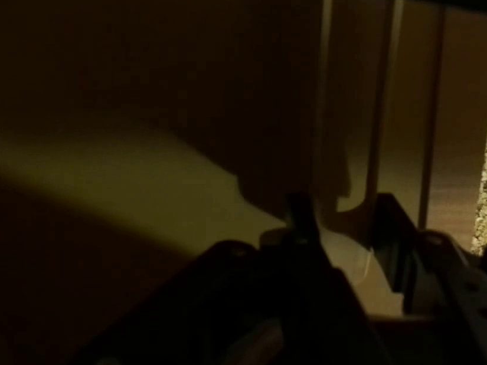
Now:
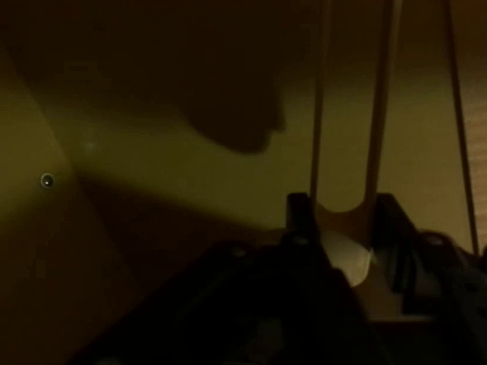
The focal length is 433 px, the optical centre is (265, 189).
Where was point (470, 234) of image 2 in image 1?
hidden
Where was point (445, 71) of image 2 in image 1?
[429, 82]
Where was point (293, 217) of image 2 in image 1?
on the gripper
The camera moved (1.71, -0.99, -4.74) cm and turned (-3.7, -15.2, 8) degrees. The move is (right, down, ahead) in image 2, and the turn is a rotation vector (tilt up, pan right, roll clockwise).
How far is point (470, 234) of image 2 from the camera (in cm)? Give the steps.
In image 1: hidden, so can't triangulate
Estimated depth: about 22.1 cm
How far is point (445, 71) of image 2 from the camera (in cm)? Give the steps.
In image 1: (429, 82)
Lens distortion: small
Corrected for the turn = (429, 82) rotated by (3.7, 15.2, -8) degrees = (561, -2)
Disparity in x = 561 - 445 = 116 px
Pixels from centre = 561 - 265 = 296 px
Depth = (focal length * move right - pixels from centre * move ahead) / disparity = (433 * 1.71 - 296 * (-4.74)) / 116 = (740.43 - (-1403.04)) / 116 = 2143.47 / 116 = 18.5 cm
